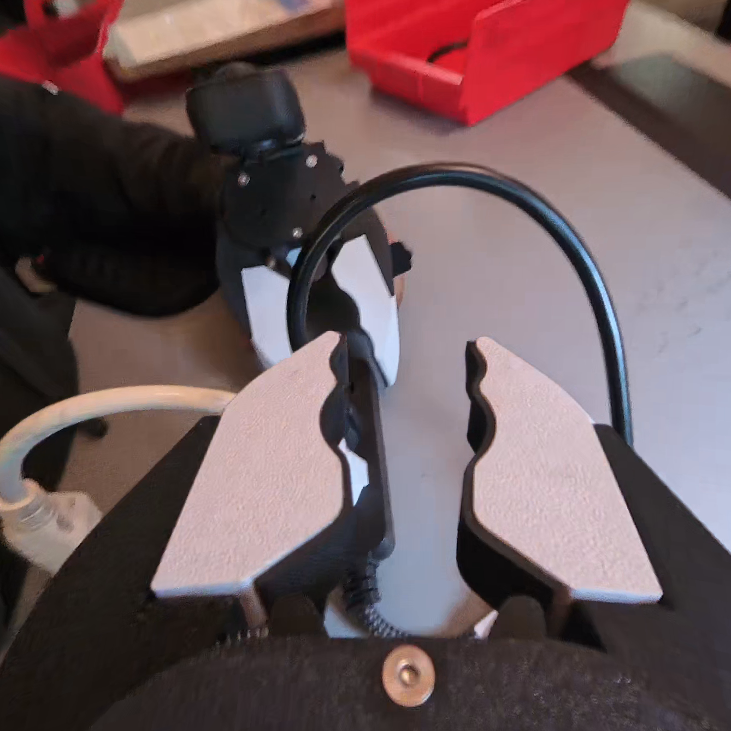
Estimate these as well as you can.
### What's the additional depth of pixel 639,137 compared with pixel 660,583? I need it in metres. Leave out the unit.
0.355

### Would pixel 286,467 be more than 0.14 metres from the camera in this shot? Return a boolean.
false

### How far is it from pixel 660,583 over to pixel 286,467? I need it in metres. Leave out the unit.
0.063

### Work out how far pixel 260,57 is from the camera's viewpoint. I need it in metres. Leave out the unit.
0.700

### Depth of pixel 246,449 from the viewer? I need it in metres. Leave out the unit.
0.088

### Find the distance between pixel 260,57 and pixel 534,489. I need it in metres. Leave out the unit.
0.818

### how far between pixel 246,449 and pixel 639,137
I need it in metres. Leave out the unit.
0.504

